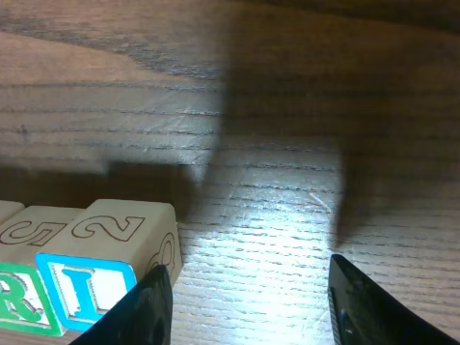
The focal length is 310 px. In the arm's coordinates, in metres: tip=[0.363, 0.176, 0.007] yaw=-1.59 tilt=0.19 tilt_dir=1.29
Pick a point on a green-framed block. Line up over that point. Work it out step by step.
Green-framed block: at (5, 286)
Going straight down, the gripper lands at: (249, 253)
Offset right in the image ≈ -0.068 m
Offset up in the image ≈ 0.002 m
Image right, in the arm's axes = (cos(yaw), sin(yaw)) = (cos(-1.59), sin(-1.59)) = (-0.019, -1.000)
Image up, in the arm's axes = (-sin(yaw), cos(yaw)) = (1.000, -0.019)
Move = offset right × image right + offset up × image up = -0.068 × (-0.019, -1.000) + 0.002 × (1.000, -0.019) = (0.003, 0.068) m
New position = tip + move = (0.363, 0.176) + (0.003, 0.068) = (0.366, 0.244) m
Length of the move = √(0.003² + 0.068²) = 0.068 m
Already lined up (within 0.02 m)? 0.068 ≥ 0.02, so no
